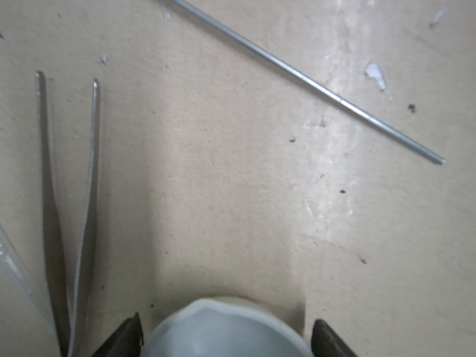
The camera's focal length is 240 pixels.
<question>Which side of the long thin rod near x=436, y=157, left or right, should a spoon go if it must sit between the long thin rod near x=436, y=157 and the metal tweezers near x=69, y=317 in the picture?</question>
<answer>Left</answer>
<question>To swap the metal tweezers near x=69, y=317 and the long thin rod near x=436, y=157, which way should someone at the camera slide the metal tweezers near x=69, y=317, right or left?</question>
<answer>Right</answer>
